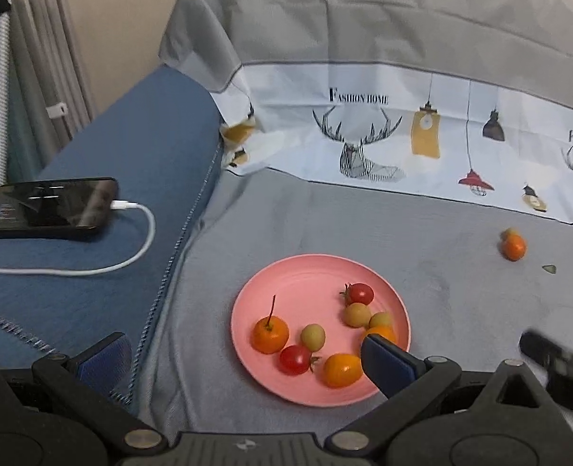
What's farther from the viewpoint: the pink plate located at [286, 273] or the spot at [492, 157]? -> The spot at [492, 157].
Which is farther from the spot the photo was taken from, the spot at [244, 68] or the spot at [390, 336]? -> The spot at [244, 68].
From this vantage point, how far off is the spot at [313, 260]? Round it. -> 18 in.
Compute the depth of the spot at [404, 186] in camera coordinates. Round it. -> 24 in.
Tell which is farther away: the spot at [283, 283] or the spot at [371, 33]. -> The spot at [371, 33].
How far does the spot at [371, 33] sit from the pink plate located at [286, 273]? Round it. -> 20 in.
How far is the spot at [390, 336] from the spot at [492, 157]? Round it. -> 21 in.
